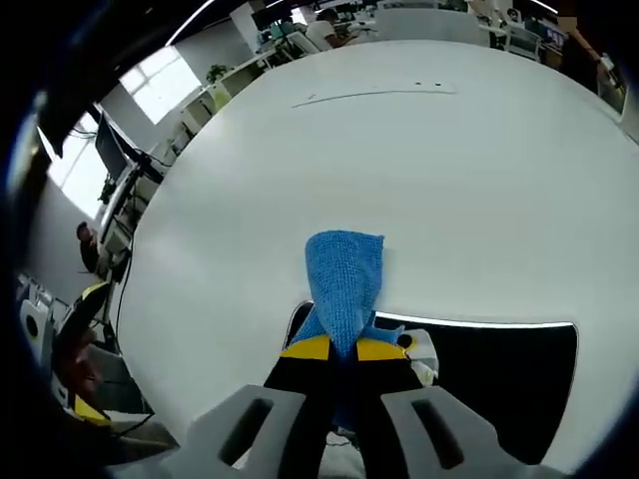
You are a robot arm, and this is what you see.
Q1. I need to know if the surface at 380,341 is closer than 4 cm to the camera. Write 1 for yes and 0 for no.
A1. 0

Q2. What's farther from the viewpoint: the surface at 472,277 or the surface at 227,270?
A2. the surface at 227,270

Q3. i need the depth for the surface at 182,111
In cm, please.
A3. 296.5 cm

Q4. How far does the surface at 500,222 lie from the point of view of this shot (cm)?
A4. 12.5 cm

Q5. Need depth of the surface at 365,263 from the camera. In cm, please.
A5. 11.5 cm

